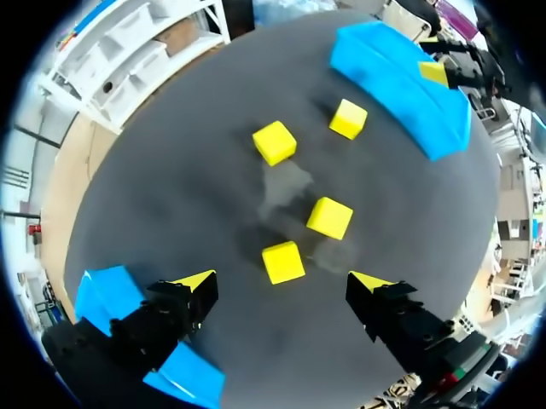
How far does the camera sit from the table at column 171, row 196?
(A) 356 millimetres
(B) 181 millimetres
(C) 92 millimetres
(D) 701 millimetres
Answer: B
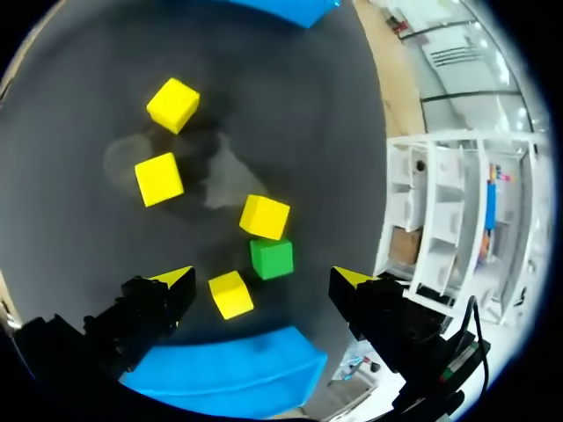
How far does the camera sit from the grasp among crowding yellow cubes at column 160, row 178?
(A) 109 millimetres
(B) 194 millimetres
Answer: A
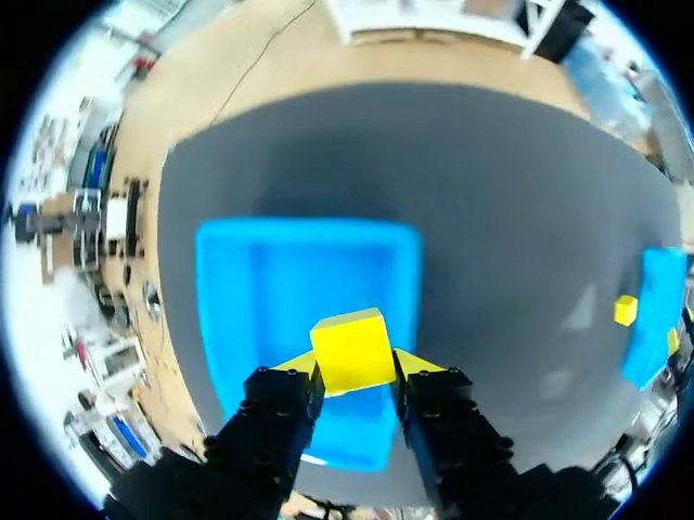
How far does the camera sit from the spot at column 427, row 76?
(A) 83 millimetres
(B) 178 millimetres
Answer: B
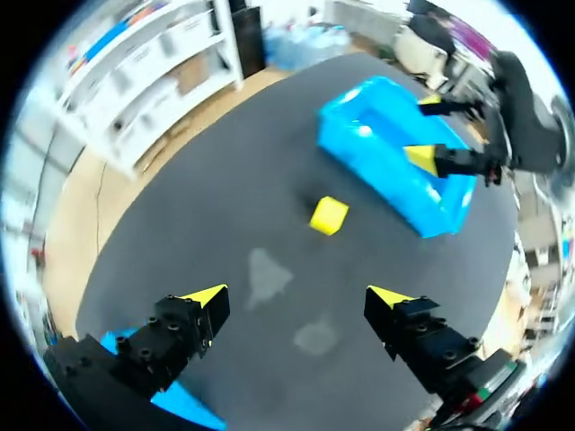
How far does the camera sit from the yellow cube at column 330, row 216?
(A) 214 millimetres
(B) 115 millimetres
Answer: A
